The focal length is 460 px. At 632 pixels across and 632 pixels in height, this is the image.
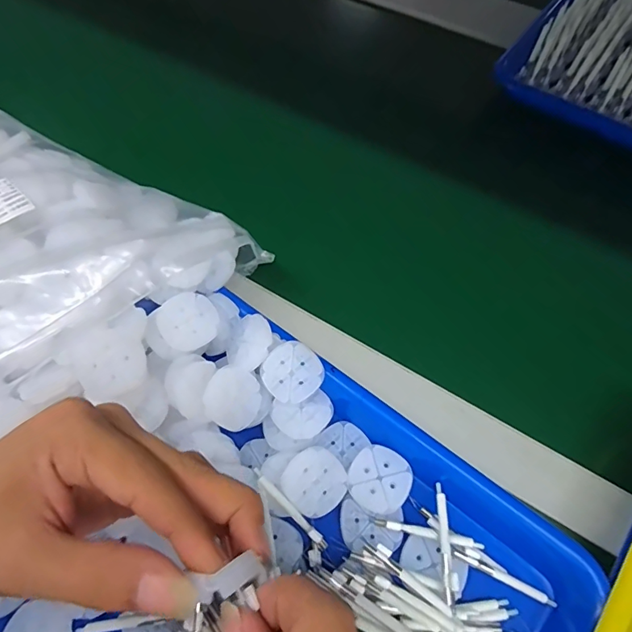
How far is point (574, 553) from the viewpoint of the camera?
9.43 inches

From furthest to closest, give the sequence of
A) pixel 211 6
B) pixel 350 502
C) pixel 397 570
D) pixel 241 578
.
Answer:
pixel 211 6 > pixel 350 502 > pixel 397 570 > pixel 241 578

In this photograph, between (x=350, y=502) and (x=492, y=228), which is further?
(x=492, y=228)

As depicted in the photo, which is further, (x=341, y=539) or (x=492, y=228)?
(x=492, y=228)

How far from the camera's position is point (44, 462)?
168 mm

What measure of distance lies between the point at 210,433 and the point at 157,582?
118mm

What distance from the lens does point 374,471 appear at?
0.883 ft

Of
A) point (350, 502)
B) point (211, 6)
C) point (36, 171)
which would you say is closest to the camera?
point (350, 502)

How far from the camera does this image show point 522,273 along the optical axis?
0.462m

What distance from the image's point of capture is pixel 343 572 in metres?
0.248

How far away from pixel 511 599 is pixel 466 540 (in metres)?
0.038

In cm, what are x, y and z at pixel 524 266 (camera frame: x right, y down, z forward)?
(21.2, -5.0, 46.4)

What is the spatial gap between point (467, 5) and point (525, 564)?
67.1 centimetres

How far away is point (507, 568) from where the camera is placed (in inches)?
9.91

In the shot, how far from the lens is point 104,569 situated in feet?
0.526

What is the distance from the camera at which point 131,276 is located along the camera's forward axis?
0.252 metres

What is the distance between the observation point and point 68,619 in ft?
0.792

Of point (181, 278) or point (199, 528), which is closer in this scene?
point (199, 528)

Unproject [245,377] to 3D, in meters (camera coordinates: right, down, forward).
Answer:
(-0.043, 0.037, 0.278)

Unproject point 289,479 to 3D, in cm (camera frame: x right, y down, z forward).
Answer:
(-1.6, 9.4, 26.3)

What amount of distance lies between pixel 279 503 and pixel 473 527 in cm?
11.2

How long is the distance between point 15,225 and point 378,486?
29.5 cm

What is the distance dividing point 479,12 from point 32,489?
72.5 centimetres
